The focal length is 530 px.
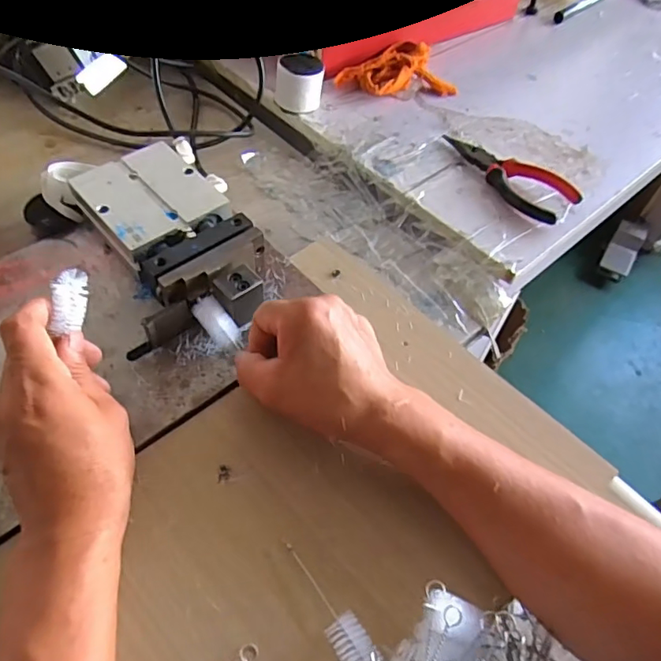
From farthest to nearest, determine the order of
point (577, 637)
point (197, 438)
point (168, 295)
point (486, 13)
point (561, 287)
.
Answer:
point (561, 287), point (486, 13), point (168, 295), point (197, 438), point (577, 637)

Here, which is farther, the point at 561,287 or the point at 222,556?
the point at 561,287

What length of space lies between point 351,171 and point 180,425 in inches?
12.85

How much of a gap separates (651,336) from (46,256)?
61.92 inches

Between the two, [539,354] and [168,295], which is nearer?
[168,295]

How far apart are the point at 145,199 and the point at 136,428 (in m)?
0.204

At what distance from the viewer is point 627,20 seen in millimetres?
881

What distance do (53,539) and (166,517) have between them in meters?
0.075

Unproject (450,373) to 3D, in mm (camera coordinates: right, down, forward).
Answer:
(96, 34, 427)

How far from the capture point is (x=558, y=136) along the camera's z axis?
63.3cm

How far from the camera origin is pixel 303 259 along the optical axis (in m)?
0.490

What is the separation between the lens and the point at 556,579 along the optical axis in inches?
11.92

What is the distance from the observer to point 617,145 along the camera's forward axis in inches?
25.03

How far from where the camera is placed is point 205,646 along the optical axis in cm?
31.0

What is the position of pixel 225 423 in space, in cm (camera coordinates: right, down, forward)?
(-7.7, 6.8, 38.9)

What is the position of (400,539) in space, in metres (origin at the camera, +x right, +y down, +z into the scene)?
(0.046, 0.136, 0.350)

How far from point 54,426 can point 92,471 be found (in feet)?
0.108

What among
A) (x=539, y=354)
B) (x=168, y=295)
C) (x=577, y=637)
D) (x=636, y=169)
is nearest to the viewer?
(x=577, y=637)

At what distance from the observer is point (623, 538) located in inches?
11.72

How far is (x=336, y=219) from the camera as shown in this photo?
0.535m

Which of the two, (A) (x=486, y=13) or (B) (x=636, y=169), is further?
(A) (x=486, y=13)

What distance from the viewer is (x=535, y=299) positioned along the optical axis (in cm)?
145.7

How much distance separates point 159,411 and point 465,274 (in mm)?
290
